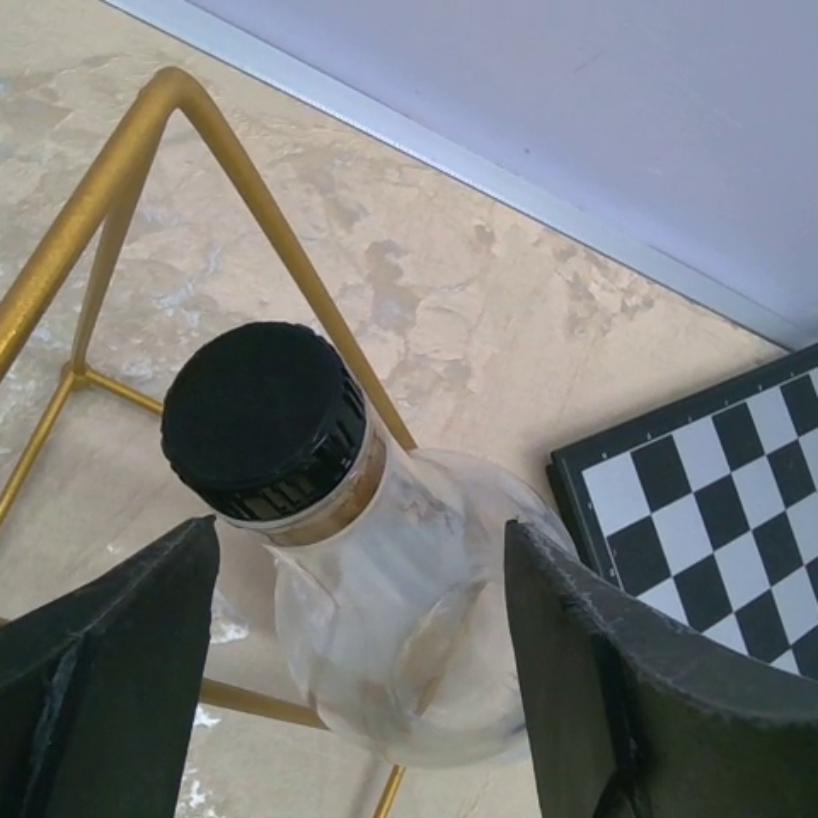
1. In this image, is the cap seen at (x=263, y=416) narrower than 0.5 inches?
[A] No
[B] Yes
[A] No
